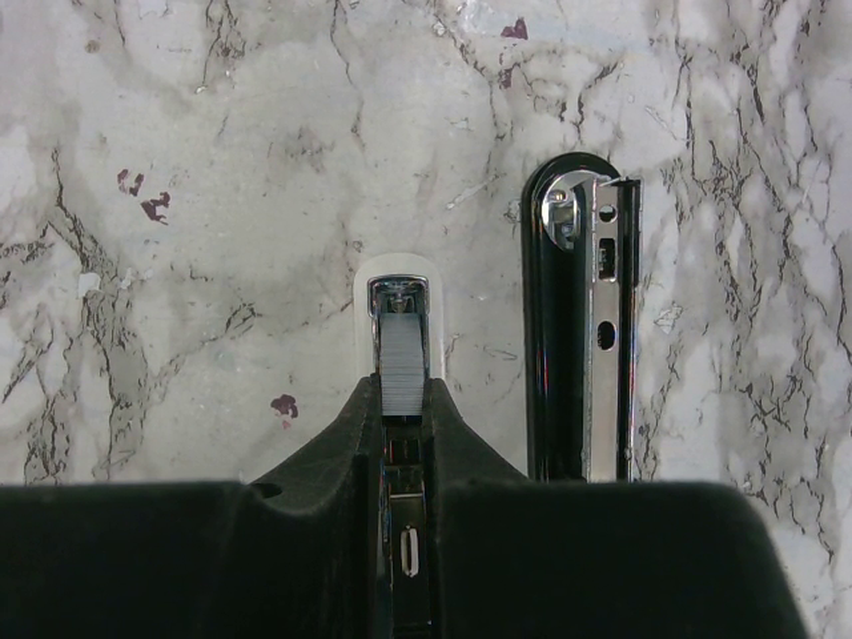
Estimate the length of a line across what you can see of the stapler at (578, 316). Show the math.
Real size ≈ 3.7 cm
Edges: (525, 316), (635, 316)
Size in pixels = 635 - 525 = 110 px
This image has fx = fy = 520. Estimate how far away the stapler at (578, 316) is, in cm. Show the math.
Depth = focal length · real size / size in pixels = 520 · 3.7 / 110 = 17.5 cm
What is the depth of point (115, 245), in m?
0.172
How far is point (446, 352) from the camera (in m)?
0.184
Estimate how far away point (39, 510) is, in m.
0.033
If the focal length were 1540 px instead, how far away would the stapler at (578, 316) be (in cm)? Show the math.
Depth = focal length · real size / size in pixels = 1540 · 3.7 / 110 = 51.8 cm
